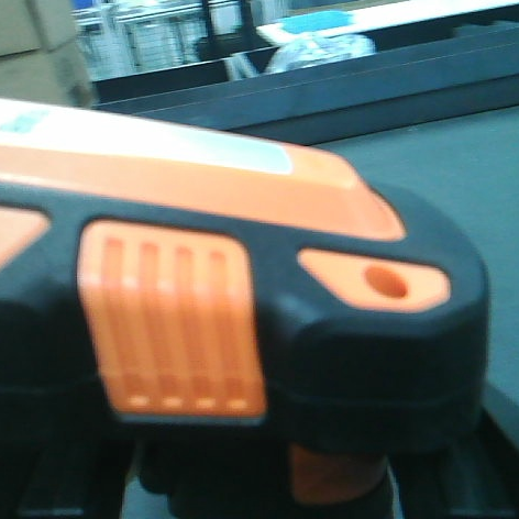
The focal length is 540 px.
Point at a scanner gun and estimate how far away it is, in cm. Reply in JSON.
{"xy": [184, 289], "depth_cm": 6.2}
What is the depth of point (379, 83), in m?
0.721
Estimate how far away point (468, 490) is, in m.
0.078
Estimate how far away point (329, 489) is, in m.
0.091
